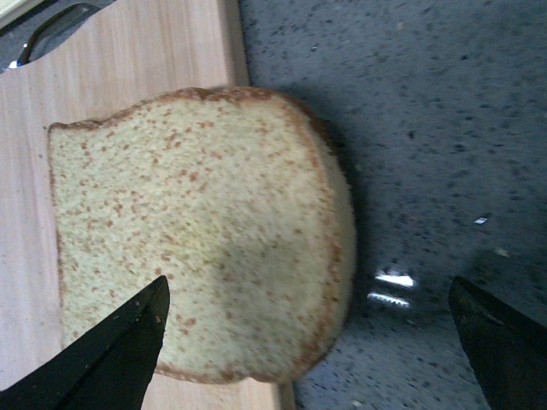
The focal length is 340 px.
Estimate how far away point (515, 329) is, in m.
0.077
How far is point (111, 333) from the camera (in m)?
0.074
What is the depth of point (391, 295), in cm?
12.1
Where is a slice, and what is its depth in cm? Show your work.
Position in the image: (217, 192)
Opposite edges: (194, 89), (216, 383)
Size in pixels = √((216 − 194)² + (383 − 89)²) = 295 px
Real size ≈ 10.5 cm
Depth = focal length × real size / size in pixels = 340 × 10.5 / 295 = 12.1 cm
